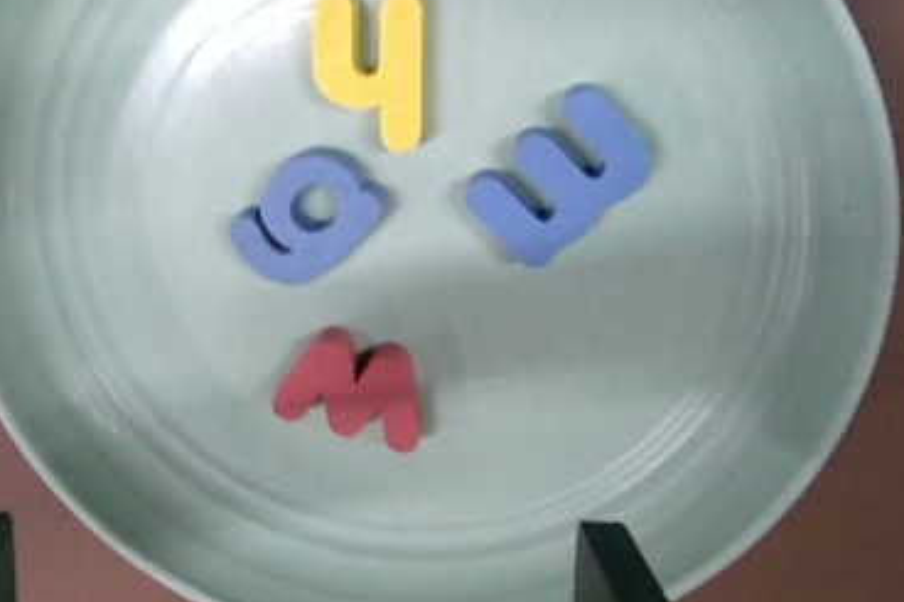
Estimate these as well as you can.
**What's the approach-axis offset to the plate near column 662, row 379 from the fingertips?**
5.5 centimetres.

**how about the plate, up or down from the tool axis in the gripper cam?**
Move up in the image.

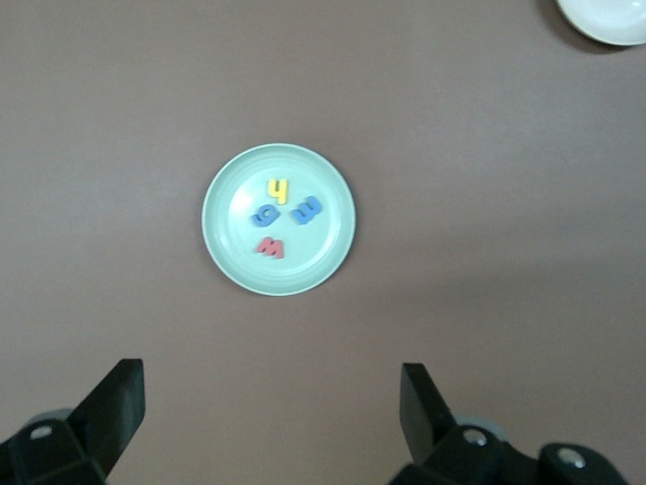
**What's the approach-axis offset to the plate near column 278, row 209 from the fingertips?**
43.3 centimetres.

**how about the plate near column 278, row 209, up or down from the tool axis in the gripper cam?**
Move up in the image.

